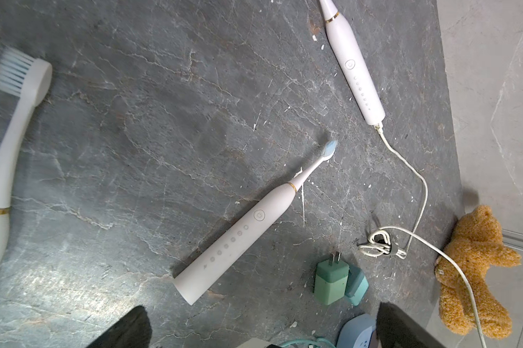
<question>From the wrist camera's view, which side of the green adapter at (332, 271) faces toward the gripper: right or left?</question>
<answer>Left.</answer>
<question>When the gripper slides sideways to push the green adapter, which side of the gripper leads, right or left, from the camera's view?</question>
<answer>Right.</answer>
